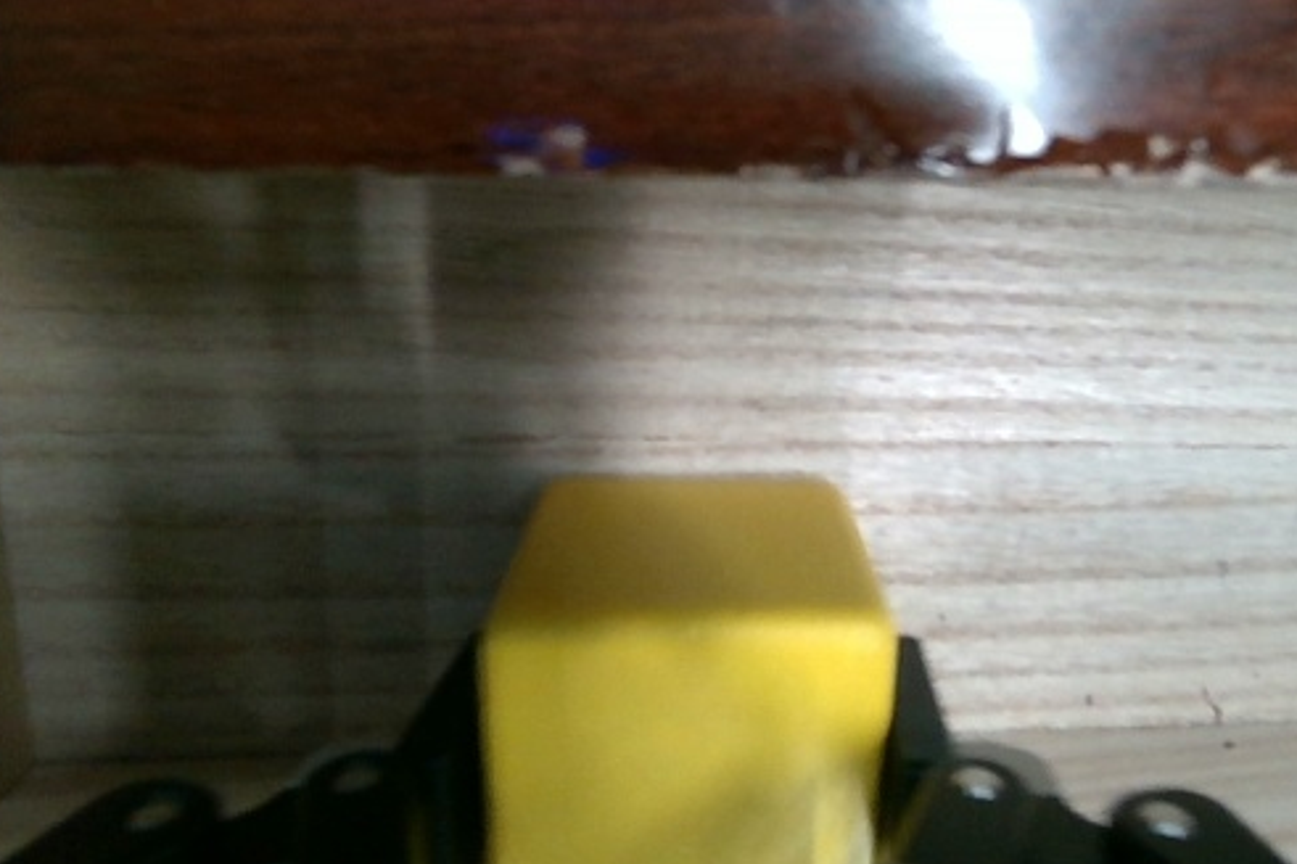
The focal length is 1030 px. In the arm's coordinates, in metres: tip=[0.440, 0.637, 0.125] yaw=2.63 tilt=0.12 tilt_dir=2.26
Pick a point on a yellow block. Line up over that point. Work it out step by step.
Yellow block: at (688, 701)
Spot straight below the gripper: (702, 690)
Gap right in the image ≈ -0.004 m
Gap up in the image ≈ 0.019 m
Image right, in the arm's axes = (cos(yaw), sin(yaw)) = (cos(2.63), sin(2.63)) = (-0.872, 0.490)
Image up, in the arm's axes = (-sin(yaw), cos(yaw)) = (-0.490, -0.872)
Move = gap right · image right + gap up · image up = -0.004 · (-0.872, 0.490) + 0.019 · (-0.490, -0.872) = (-0.006, -0.019) m
New position = tip + move = (0.440, 0.637) + (-0.006, -0.019) = (0.434, 0.618) m
Length of the move = √((-0.006)² + (-0.019)²) = 0.01992 m
Lined up before moving (within 0.02 m)? 0.01992 < 0.02, so yes
